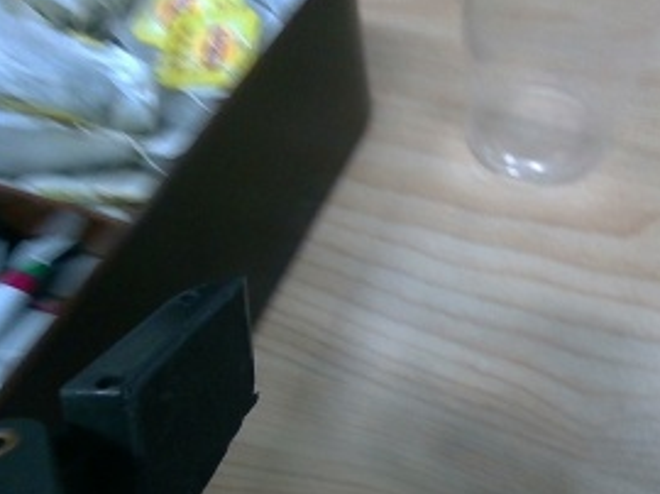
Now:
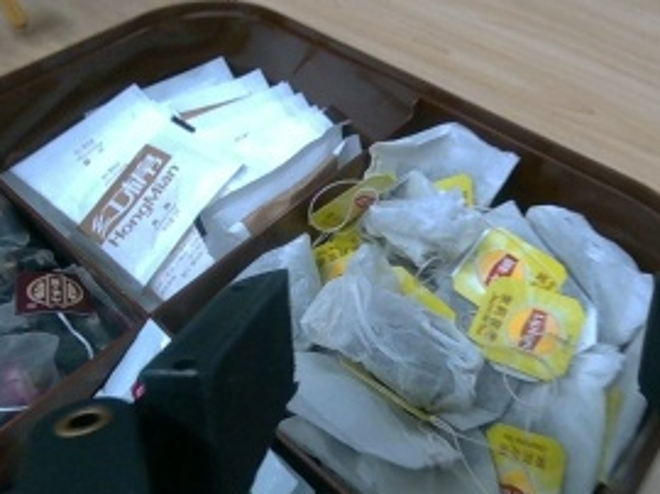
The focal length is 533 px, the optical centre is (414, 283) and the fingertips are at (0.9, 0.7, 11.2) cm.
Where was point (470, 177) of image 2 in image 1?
out of view
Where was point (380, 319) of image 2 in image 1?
[16, 45]
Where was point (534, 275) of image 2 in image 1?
[208, 1]
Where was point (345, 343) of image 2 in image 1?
out of view
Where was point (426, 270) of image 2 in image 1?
[94, 22]
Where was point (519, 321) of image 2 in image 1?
[199, 43]
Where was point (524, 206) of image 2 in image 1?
out of view
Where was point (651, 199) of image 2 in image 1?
out of view
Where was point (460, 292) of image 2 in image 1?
[145, 41]
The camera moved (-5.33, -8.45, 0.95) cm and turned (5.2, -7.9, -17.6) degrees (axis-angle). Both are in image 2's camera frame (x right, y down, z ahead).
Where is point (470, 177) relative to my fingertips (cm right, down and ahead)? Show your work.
Same point in image 1: out of view, so can't triangulate
Depth by eye ≈ 18.8 cm
Right of the camera = (x - centre x) × depth / focal length = (470 - 414) × 18.8 / 533 = 2.0 cm
Down from the camera = (y - centre y) × depth / focal length = (177 - 283) × 18.8 / 533 = -3.7 cm
Offset = (right, down, depth) - fingertips = (2.0, -3.7, 18.8) - (0.9, 0.7, 11.2) = (1.1, -4.4, 7.6) cm
Between the fingers? no
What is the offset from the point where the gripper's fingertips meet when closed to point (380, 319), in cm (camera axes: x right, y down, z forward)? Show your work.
Same point in image 1: (16, 45)
Lens distortion: small
With the camera's turn undone = (16, 45) rotated by (-5.2, 7.9, 17.6) degrees = (203, 31)
Shift in y = 31 - 319 = -288 px
Pixels from centre = 31 - 283 = -252 px
Depth = (focal length × move down - pixels from centre × move ahead) / shift = (533 × (-8.45) - (-252) × 0.95) / (-288) = (-4503.85 - (-239.4)) / (-288) = -4264.45 / (-288) = 14.8 cm
Right of the camera = (x - centre x) × depth / focal length = (380 - 414) × 14.8 / 533 = -0.9 cm
Down from the camera = (y - centre y) × depth / focal length = (319 - 283) × 14.8 / 533 = 1.0 cm
Offset = (right, down, depth) - fingertips = (-0.9, 1.0, 14.8) - (0.9, 0.7, 11.2) = (-1.8, 0.3, 3.6) cm
Between the fingers? no
